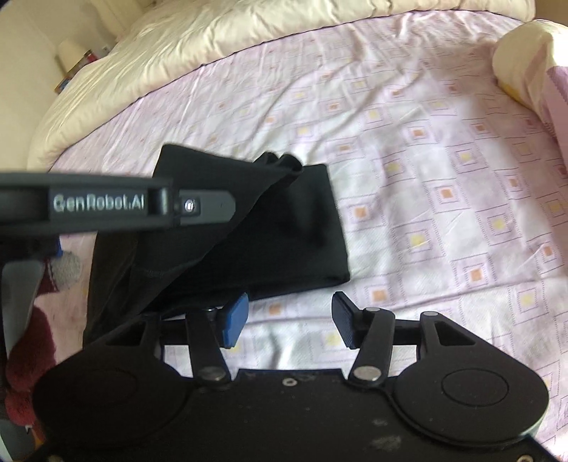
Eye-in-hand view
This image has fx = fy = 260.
Q: What is the distance between the black pants near [284, 227] and the pink patterned bed sheet near [426, 178], measured point to point?
A: ~14.6 centimetres
Q: Assess if the pink patterned bed sheet near [426, 178] is at a larger distance from the camera than the spot at [229, 38]. Reply YES or NO.
A: NO
Q: Report the depth value at the black pants near [284, 227].
A: Looks like 24.4 centimetres.
Q: Relative to the camera, is the spot at [460, 103] farther off than the spot at [493, 235]? Reply YES or NO.
A: YES
